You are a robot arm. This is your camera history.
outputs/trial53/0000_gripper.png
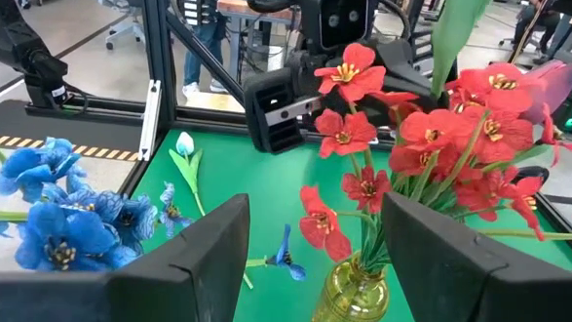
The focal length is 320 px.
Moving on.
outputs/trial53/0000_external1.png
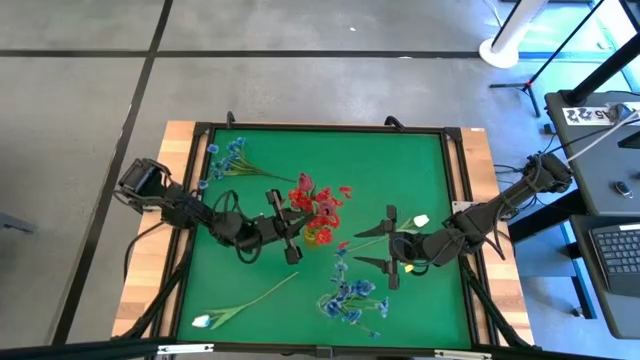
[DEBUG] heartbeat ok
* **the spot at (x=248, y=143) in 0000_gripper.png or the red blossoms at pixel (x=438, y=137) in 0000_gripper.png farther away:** The spot at (x=248, y=143) in 0000_gripper.png
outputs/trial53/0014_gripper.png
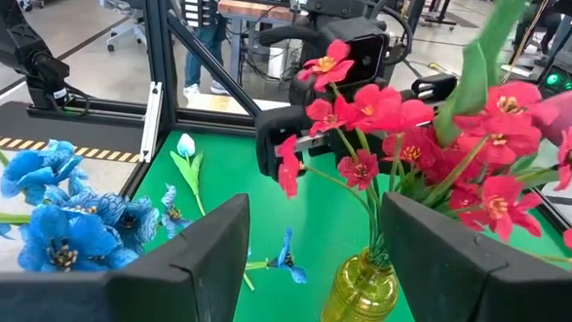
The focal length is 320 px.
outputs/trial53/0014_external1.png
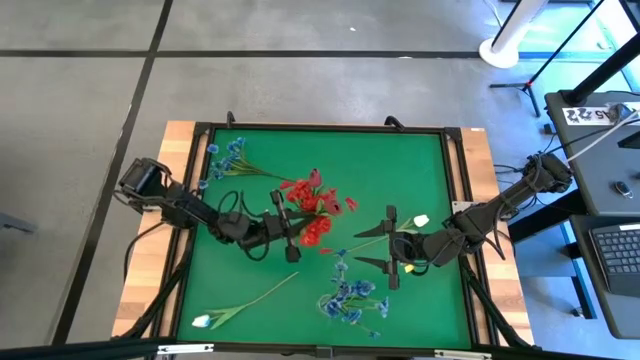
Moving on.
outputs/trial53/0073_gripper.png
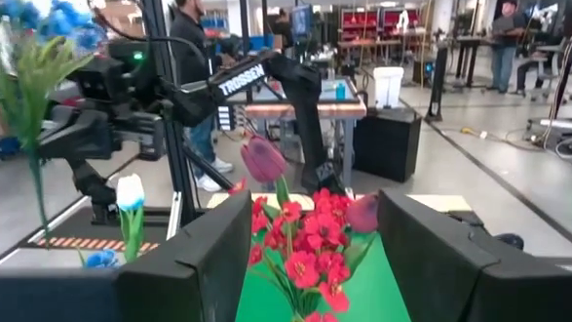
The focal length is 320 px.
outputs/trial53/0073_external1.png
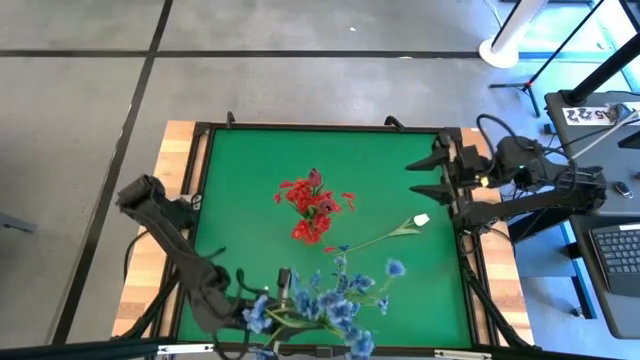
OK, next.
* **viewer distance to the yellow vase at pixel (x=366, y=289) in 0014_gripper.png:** 0.30m
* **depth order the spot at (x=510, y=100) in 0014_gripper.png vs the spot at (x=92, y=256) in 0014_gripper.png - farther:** The spot at (x=510, y=100) in 0014_gripper.png
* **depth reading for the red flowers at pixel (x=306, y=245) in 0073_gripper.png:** 0.31m
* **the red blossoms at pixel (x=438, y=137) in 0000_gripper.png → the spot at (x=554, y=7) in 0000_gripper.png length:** 4.14m
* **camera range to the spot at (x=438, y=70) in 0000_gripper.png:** 0.17m
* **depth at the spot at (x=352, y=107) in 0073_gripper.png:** 2.02m
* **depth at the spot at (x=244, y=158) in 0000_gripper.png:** 0.61m
